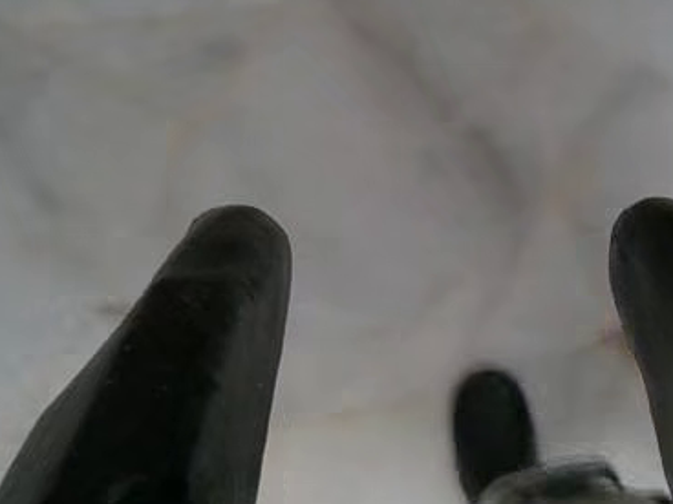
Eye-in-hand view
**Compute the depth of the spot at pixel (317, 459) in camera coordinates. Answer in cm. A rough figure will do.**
roughly 66 cm

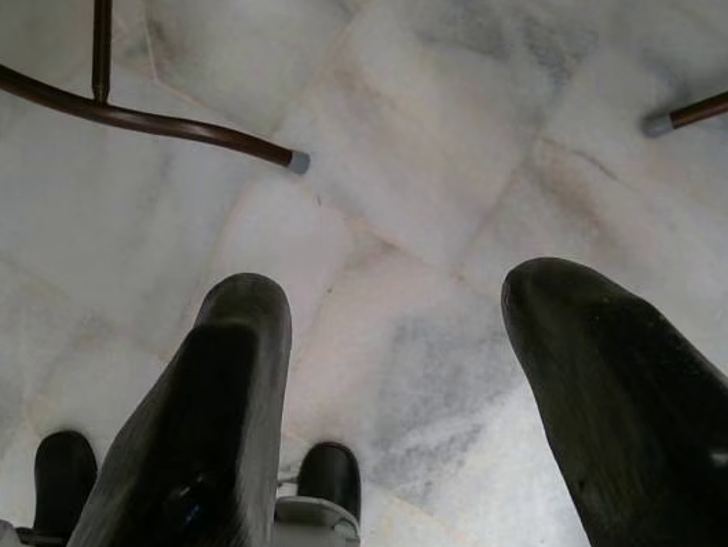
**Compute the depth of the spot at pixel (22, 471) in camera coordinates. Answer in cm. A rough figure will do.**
roughly 63 cm

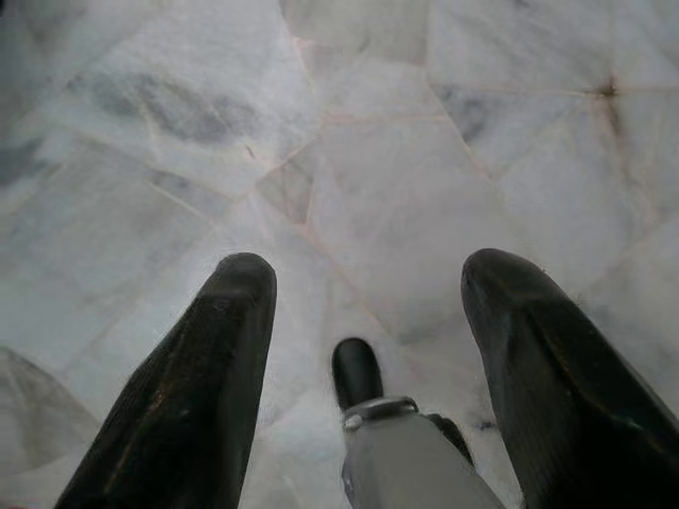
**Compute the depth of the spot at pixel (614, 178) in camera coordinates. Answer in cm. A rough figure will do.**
roughly 71 cm

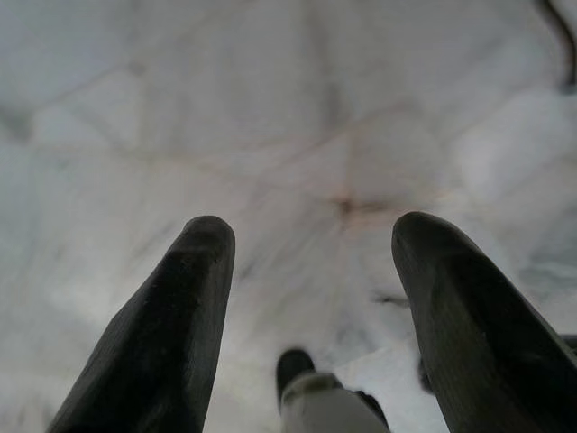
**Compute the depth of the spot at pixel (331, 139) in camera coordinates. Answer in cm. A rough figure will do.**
roughly 70 cm

